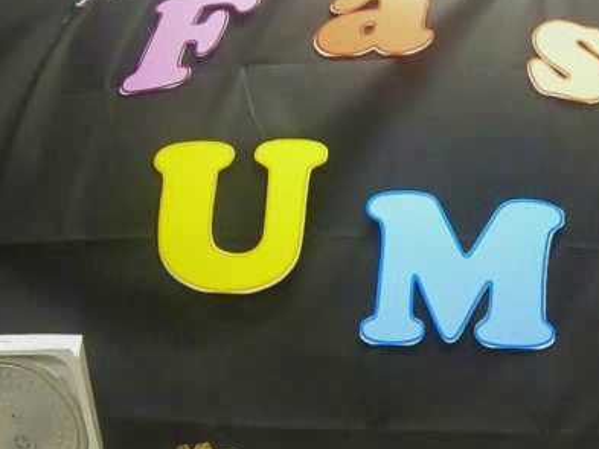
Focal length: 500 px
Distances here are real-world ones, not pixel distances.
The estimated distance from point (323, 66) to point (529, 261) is 573 millimetres.
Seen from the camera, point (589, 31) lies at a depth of 864 millimetres.
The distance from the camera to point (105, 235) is 936 millimetres.
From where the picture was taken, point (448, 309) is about 786 millimetres away.
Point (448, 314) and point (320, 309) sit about 218 millimetres from each other.
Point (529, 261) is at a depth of 773 millimetres.
